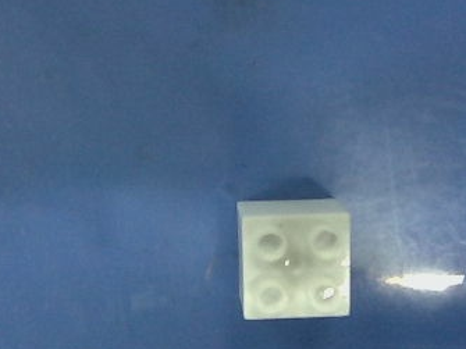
To fit around the block, the fingers should spread 3.2 centimeters.
